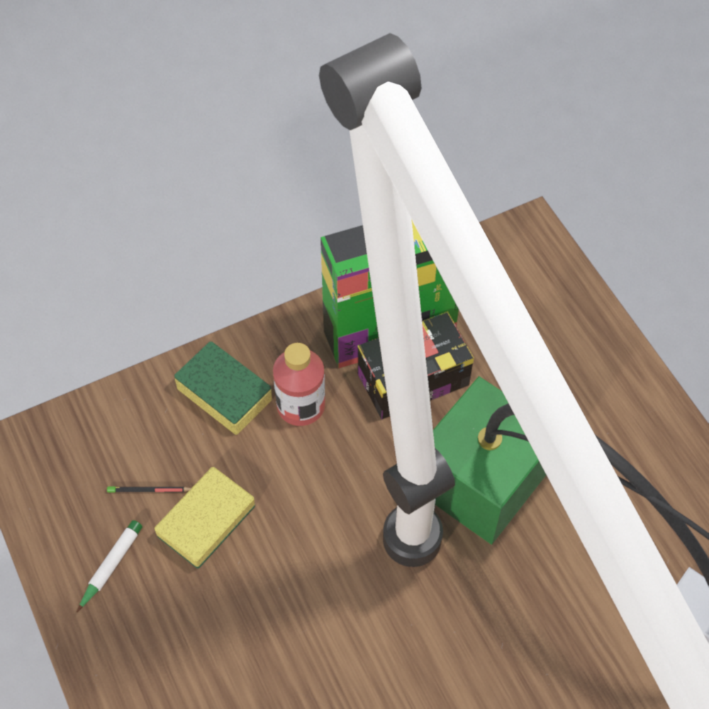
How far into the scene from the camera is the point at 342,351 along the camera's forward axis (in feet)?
5.089

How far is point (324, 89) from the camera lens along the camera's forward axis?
93.3 cm

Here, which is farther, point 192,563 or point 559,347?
point 559,347

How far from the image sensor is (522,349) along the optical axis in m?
0.839

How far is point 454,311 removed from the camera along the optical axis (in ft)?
5.137

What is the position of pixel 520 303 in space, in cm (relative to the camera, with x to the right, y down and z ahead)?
(11.5, -3.5, 85.8)

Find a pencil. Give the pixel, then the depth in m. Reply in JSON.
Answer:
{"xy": [147, 489], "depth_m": 1.491}

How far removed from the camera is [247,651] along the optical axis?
1396mm

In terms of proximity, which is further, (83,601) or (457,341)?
(457,341)

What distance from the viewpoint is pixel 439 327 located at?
153.6 cm

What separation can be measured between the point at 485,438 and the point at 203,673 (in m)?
0.412

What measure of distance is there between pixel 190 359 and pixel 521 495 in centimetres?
44.6

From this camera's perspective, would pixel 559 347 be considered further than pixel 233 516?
Yes

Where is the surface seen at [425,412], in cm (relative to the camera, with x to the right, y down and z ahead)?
(7.0, 5.7, 121.0)

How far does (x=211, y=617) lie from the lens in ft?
4.648

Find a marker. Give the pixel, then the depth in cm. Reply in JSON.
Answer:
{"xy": [111, 561], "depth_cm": 143.5}

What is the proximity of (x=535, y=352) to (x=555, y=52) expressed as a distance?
222.2cm

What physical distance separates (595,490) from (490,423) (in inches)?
20.92

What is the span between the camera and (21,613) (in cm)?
221.2
